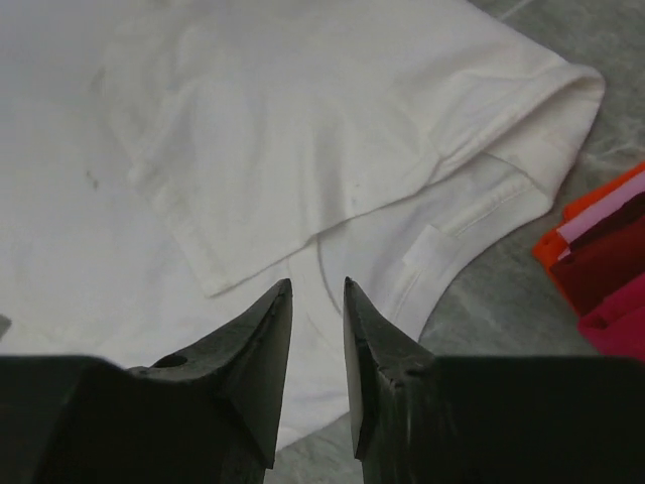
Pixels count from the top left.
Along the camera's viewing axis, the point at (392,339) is 3 inches out.
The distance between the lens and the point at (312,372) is 11 inches.
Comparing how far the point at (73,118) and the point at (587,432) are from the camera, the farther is the point at (73,118).
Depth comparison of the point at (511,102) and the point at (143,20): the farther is the point at (143,20).
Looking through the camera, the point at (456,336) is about 10 inches away.
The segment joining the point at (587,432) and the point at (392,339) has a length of 2 inches.
